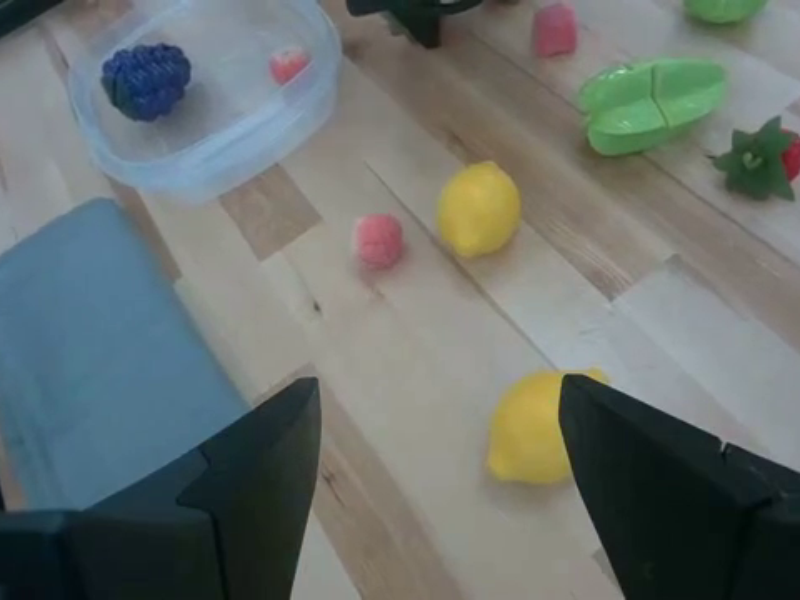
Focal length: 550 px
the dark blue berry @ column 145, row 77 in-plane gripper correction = 17.8 cm left; 7.0 cm up
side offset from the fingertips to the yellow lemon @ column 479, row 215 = 3.2 cm right
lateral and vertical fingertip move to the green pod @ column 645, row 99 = 12.1 cm right; 5.6 cm up
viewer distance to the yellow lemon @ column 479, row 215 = 26.7 cm
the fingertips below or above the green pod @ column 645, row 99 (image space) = below
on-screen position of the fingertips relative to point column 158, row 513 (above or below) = above
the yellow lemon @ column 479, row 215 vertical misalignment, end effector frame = 0.2 cm up
